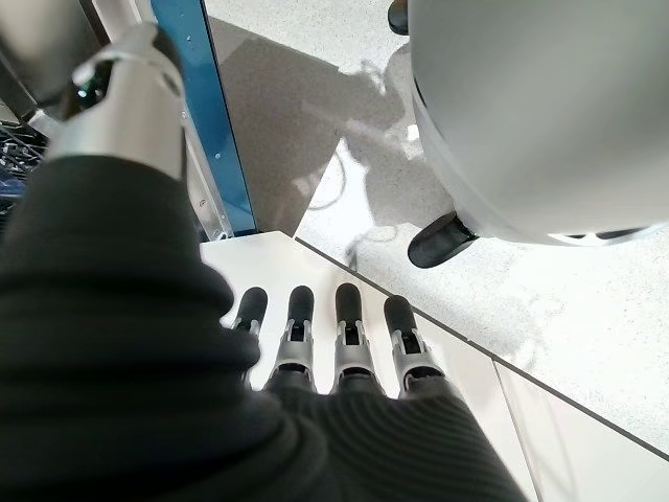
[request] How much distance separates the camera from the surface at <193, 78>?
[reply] 293 mm
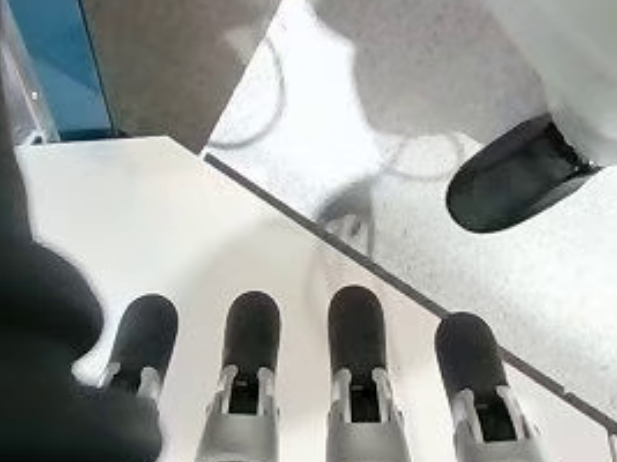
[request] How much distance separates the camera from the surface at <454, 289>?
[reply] 601 mm
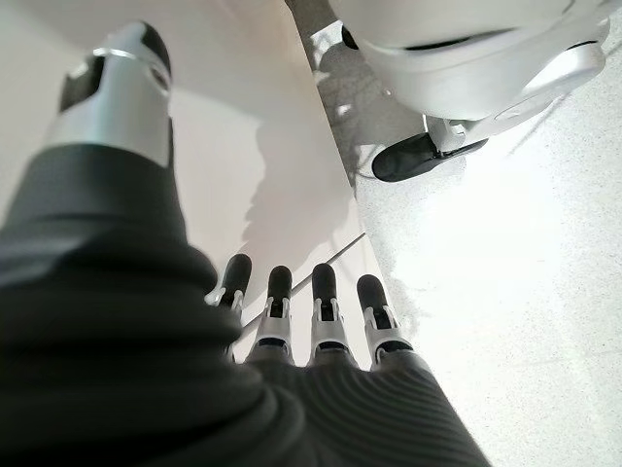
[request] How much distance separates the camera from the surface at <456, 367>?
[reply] 560 mm
